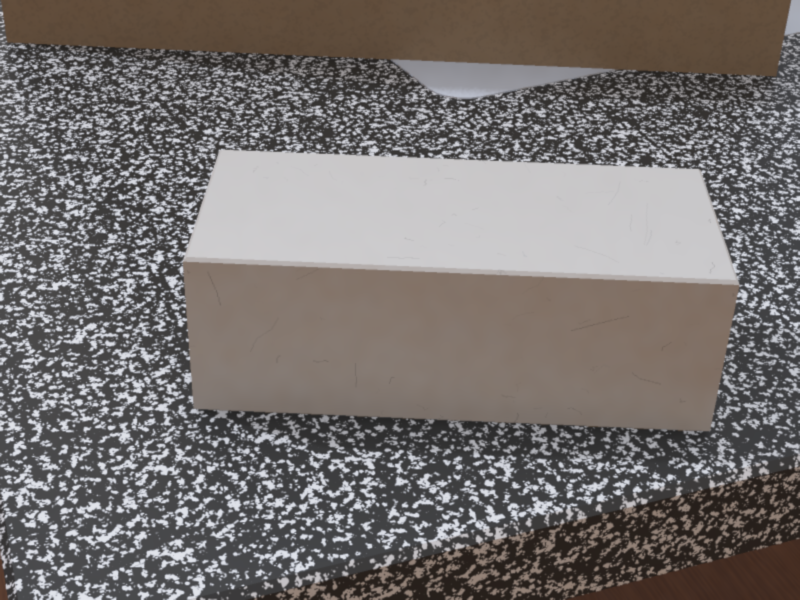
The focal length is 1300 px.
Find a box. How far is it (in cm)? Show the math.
Location: (458, 291)
Edge pixels: (184, 277), (735, 301)
Span in pixels = sqrt((735 - 184)**2 + (301 - 277)**2) = 552 px
Actual span ~ 12.7 cm
Distance = focal length * actual span / span in pixels = 1300 * 12.7 / 552 = 29.9 cm
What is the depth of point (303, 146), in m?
0.44
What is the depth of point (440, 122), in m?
0.46
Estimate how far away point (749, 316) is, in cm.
36.4
